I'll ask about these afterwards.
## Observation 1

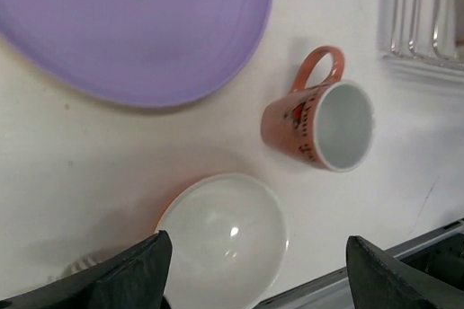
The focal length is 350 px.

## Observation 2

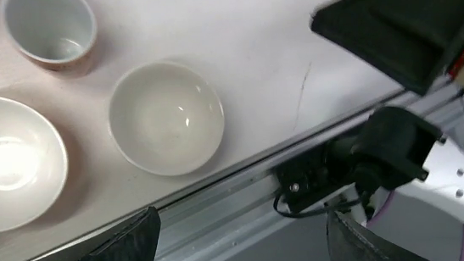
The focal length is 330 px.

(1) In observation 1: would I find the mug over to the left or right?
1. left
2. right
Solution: 2
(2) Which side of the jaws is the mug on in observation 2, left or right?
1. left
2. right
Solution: 1
